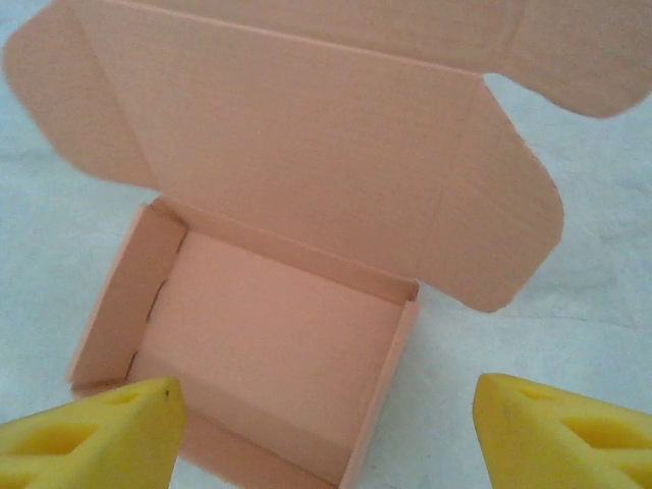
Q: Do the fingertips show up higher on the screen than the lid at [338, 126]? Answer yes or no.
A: No.
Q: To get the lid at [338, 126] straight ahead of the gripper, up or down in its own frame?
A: To aim directly at the lid at [338, 126], the end effector must shift, in its own frame, up.
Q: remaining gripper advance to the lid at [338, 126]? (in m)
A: It's 0.062 meters.
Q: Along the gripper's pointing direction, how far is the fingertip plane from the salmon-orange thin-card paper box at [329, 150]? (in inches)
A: 2.7 inches more.
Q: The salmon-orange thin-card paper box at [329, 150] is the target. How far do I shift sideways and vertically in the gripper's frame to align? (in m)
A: The gripper should go 0.001 meters to the right and 0.041 meters up.
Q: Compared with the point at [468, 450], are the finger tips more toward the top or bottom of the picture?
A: The finger tips are closer to the top edge than the point at [468, 450].
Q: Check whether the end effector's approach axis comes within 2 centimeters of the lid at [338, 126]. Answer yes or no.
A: No
